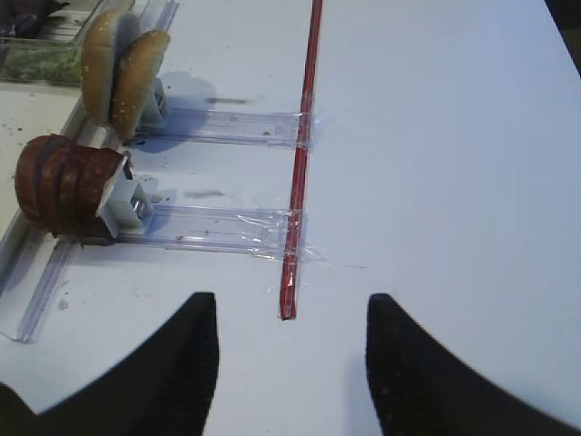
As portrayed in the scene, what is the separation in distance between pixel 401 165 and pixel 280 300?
0.510ft

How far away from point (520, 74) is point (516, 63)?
1.7 cm

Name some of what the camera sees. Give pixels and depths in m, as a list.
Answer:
- patties (64,187): 0.285 m

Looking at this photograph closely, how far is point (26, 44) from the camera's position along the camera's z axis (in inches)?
16.18

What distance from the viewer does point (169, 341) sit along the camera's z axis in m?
0.09

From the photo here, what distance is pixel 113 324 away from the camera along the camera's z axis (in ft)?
0.95

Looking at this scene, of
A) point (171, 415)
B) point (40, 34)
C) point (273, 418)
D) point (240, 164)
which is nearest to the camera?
point (171, 415)

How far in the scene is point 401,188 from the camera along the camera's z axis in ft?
1.17

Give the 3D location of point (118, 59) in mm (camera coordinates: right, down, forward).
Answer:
(-127, -105, 324)

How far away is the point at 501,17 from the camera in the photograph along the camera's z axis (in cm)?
49.7

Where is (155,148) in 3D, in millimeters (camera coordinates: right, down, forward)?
(-118, -48, 383)

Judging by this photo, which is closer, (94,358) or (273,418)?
(273,418)

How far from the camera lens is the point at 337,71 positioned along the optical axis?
44.3 centimetres

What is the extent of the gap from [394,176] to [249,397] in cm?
20.1

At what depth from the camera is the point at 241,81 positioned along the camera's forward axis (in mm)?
435

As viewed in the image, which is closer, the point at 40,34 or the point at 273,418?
the point at 273,418

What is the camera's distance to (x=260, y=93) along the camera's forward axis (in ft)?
1.40

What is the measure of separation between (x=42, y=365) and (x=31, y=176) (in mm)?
117
